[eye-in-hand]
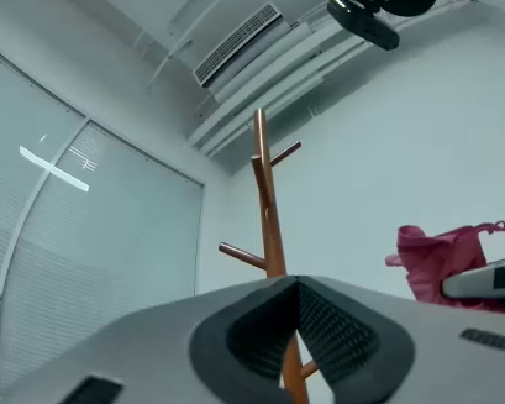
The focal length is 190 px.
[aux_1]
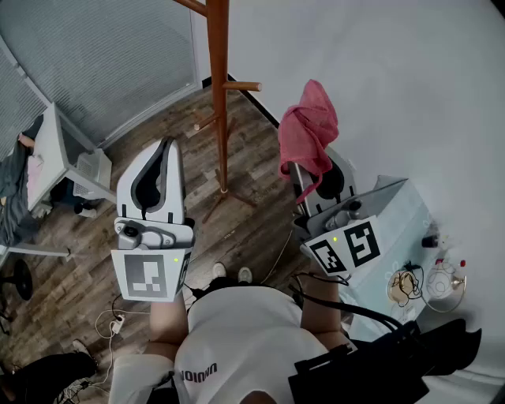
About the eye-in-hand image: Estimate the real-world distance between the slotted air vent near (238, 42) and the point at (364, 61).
106.9 centimeters.
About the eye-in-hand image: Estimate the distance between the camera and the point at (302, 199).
113.5 centimeters.
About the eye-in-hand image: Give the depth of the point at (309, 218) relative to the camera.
106.2 centimeters.
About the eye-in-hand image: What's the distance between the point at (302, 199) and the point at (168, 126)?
122.6 centimeters.
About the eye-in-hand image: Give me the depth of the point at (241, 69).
119.8 centimeters.
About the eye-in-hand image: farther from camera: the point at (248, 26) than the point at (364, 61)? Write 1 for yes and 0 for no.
0
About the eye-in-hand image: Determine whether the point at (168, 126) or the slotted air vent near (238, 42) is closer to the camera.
The slotted air vent near (238, 42).
